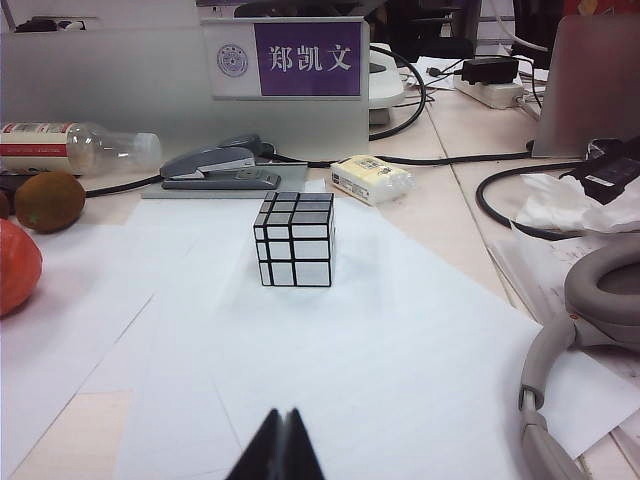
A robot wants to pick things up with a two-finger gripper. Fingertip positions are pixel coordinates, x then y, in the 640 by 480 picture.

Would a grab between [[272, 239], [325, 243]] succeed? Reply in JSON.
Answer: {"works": false, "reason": "too_narrow"}

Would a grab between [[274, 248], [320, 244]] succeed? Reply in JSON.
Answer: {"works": false, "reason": "too_narrow"}

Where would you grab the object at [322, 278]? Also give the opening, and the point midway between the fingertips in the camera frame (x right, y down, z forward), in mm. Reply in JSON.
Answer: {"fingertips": [[251, 239], [346, 239]], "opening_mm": 79, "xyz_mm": [-22, 1, 375]}

